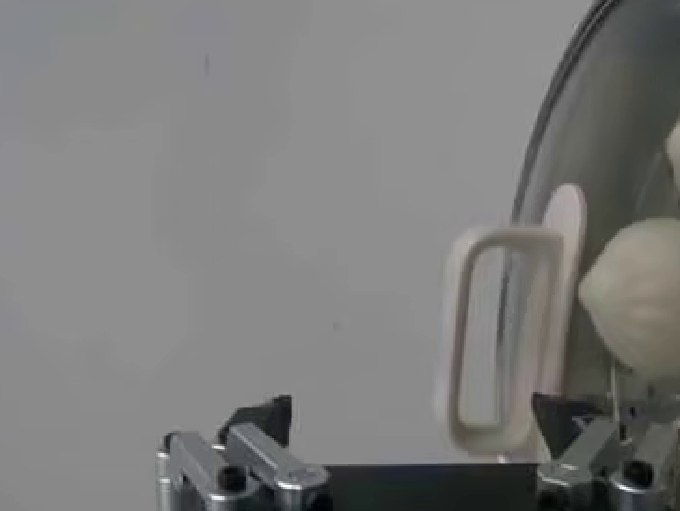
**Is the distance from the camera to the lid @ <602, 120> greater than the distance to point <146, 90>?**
no

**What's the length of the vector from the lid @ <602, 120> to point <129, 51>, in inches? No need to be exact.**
17in

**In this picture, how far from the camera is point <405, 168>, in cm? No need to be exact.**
56cm

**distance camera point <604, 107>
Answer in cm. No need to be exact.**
29cm

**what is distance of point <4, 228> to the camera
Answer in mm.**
579mm

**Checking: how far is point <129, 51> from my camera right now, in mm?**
557mm

